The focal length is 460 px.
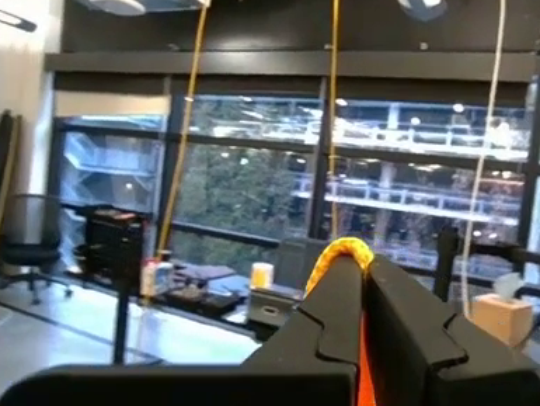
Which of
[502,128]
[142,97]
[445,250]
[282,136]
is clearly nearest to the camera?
[445,250]

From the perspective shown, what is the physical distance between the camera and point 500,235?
9.902 feet

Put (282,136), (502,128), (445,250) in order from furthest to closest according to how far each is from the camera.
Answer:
1. (282,136)
2. (502,128)
3. (445,250)

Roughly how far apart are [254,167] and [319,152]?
585mm

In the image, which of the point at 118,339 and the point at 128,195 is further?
the point at 128,195

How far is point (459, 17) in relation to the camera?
116.73 inches

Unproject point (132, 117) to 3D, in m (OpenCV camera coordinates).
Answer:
(-1.258, -0.795, 4.368)

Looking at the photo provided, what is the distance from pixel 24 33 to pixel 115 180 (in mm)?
1619

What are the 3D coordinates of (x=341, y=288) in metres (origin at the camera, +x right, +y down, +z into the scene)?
(0.013, 0.016, 0.082)

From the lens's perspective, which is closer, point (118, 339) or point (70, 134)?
point (118, 339)

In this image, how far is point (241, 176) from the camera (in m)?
3.898

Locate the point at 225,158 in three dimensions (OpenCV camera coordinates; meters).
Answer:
(-0.372, -0.386, 3.968)

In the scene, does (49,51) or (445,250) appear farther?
(49,51)

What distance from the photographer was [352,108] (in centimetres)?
347.0

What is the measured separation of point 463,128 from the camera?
121.80 inches

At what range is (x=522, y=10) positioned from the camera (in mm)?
2813

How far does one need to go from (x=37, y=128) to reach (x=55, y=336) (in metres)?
2.114

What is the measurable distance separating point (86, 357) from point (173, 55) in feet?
8.268

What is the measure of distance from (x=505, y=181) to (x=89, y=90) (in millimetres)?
3855

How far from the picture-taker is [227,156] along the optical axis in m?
3.953

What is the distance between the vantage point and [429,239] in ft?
10.646

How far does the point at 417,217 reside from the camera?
3.269m

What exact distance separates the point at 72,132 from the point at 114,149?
0.565m
